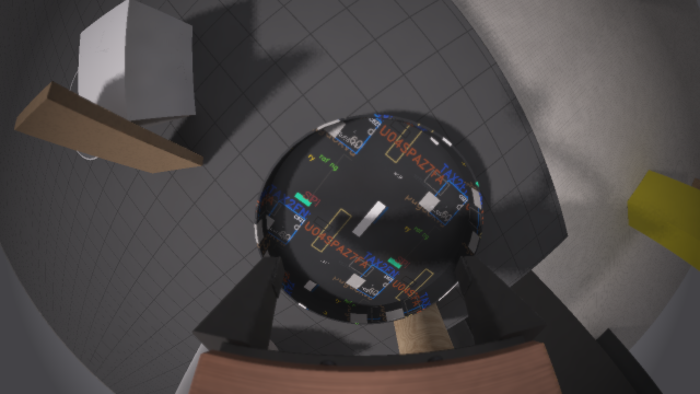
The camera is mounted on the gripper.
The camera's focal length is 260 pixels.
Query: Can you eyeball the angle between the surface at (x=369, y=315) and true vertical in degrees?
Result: 2 deg.
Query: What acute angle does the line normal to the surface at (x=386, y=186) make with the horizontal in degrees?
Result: 90 deg.
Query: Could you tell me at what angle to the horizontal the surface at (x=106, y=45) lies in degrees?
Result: 0 deg.
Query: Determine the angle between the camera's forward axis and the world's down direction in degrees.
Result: 18 deg.
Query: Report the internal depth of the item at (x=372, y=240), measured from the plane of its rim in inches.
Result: 0.7 in.
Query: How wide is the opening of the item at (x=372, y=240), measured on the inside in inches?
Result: 5.3 in.
